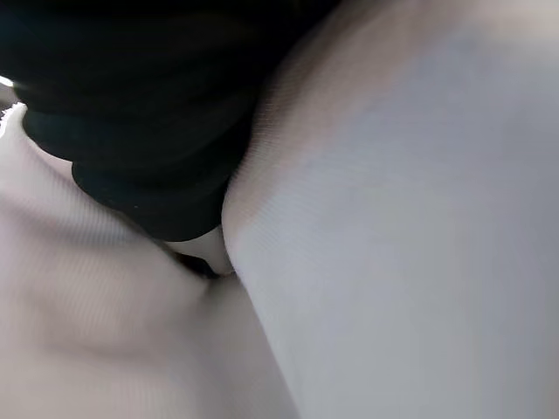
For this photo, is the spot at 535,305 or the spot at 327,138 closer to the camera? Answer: the spot at 535,305
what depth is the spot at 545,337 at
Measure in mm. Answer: 61 millimeters
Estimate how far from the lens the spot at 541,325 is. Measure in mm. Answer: 61 millimeters
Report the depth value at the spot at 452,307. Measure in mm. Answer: 73 millimeters
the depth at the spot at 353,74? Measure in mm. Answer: 68 millimeters
